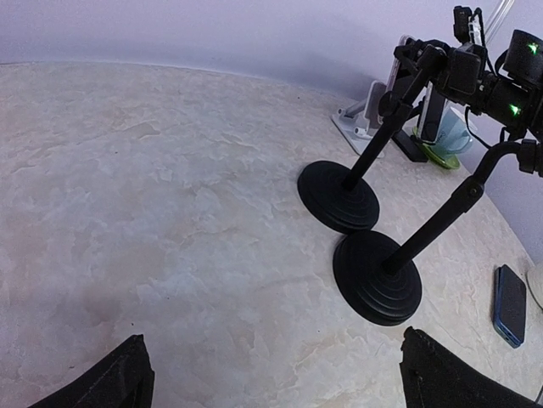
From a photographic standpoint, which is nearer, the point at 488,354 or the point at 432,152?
the point at 488,354

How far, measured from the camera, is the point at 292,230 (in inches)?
12.11

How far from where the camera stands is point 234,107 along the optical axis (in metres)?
0.43

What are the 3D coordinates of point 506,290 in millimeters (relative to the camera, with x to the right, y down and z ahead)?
(368, 135, 359)

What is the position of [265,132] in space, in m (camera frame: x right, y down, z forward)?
(-0.009, -0.102, 0.416)

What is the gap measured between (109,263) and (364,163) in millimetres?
277

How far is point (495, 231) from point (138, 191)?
660 millimetres

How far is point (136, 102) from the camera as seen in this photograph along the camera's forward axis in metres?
0.36

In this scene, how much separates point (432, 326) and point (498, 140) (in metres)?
0.68

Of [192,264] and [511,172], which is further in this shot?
[511,172]

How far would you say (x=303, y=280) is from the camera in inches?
10.65

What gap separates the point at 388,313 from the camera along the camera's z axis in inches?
10.25

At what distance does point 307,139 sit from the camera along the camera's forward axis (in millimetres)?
444

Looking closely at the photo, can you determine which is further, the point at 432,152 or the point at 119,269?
the point at 432,152

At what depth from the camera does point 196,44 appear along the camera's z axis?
1.565ft

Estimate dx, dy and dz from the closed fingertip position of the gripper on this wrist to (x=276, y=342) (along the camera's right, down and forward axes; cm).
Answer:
(0.2, 5.8, 12.5)

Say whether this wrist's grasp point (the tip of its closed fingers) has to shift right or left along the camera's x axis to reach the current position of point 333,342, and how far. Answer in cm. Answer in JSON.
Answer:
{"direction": "right", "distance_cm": 5.1}

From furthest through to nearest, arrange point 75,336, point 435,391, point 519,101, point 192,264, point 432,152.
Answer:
1. point 432,152
2. point 519,101
3. point 192,264
4. point 75,336
5. point 435,391

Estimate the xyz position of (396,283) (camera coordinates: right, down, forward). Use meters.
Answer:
(0.129, 0.082, 0.286)

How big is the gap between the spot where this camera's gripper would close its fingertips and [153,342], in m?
0.13

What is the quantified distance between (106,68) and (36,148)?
209 millimetres

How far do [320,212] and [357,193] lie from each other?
0.07 metres

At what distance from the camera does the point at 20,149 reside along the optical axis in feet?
0.78

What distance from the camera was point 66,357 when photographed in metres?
0.15

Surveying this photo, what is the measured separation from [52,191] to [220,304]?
0.19 metres

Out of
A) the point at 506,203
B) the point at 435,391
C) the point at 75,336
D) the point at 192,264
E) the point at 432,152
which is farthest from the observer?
the point at 506,203

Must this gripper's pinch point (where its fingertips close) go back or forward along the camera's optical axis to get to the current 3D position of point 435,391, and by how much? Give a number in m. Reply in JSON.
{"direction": "back", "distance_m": 0.026}
